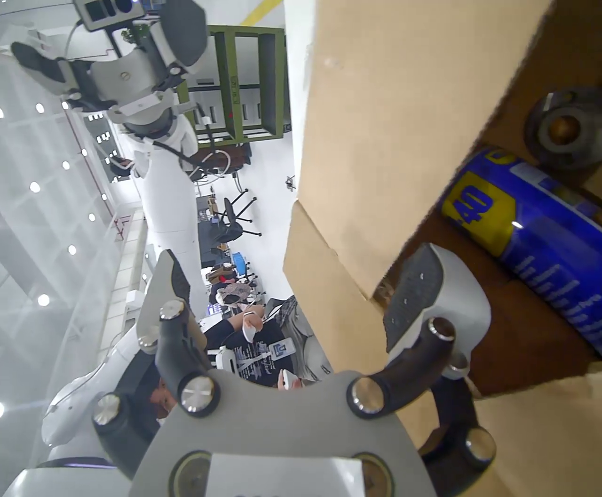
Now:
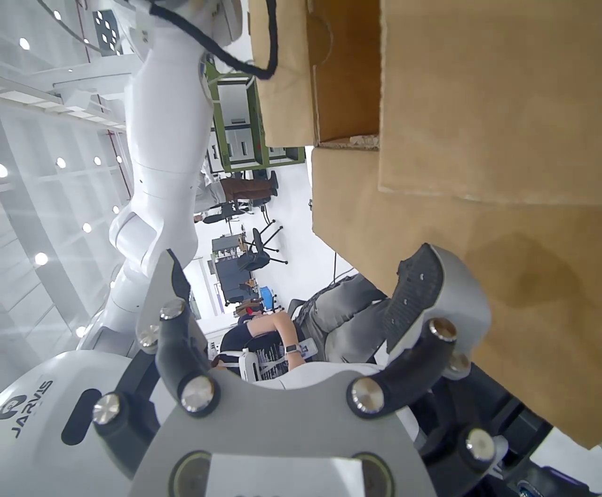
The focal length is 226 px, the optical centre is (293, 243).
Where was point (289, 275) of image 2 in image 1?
[262, 245]
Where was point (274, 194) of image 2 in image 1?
[247, 162]
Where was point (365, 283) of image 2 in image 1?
hidden
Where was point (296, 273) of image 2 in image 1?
[270, 244]
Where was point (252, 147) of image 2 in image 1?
[222, 114]
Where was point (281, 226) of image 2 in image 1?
[255, 197]
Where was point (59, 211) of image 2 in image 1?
[0, 173]
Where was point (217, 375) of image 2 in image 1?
on the gripper
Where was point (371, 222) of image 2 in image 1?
hidden
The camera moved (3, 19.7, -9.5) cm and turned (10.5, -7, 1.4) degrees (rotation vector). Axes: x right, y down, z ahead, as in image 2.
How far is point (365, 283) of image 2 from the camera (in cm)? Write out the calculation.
Same point in image 1: hidden, so can't triangulate
Estimated depth ≈ 87.0 cm
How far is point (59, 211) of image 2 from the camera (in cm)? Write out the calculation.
Same point in image 1: (0, 173)
Lens distortion: too large to triangulate
Estimated depth ≈ 375.0 cm
